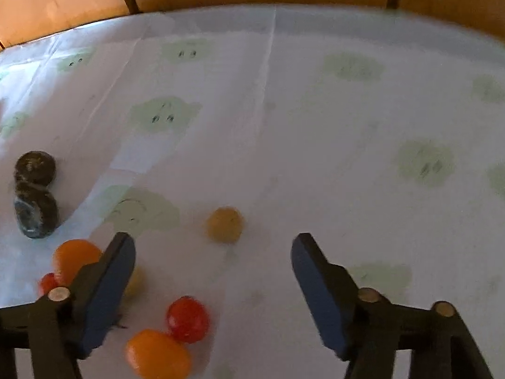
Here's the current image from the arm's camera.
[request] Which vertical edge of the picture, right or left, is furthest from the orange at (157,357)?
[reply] Right.
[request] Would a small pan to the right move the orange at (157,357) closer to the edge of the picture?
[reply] Yes.
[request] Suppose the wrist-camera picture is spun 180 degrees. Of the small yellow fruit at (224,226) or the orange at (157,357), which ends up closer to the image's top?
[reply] The orange.
